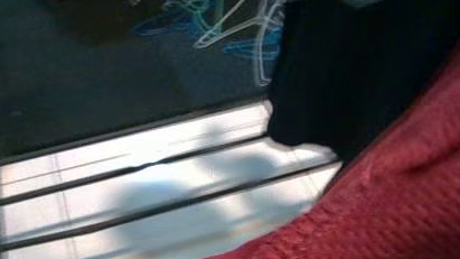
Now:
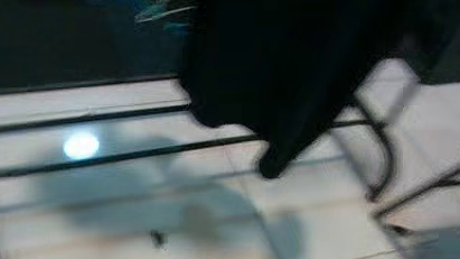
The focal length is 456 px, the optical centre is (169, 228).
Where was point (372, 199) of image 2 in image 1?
out of view
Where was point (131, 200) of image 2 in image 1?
[210, 240]
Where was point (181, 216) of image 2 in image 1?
hidden
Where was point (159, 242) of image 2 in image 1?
out of view
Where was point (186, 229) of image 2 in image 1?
out of view
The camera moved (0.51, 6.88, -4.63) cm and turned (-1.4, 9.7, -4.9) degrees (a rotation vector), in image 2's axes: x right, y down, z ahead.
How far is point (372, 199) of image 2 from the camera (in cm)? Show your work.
In image 1: out of view, so can't triangulate
Depth by eye: about 114.7 cm
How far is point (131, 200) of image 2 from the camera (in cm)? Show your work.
In image 1: (210, 240)
Lens distortion: small
With the camera's turn undone = (210, 240) rotated by (1.4, -9.7, 4.9) degrees = (132, 229)
Disparity in y = 229 - 200 = 29 px
Pixels from centre = 229 - 228 = 1 px
Depth = (focal length * move down - pixels from centre * move ahead) / disparity = (456 * 6.88 - 1 * (-4.63)) / 29 = (3137.28 - (-4.63)) / 29 = 3141.91 / 29 = 108.3 cm
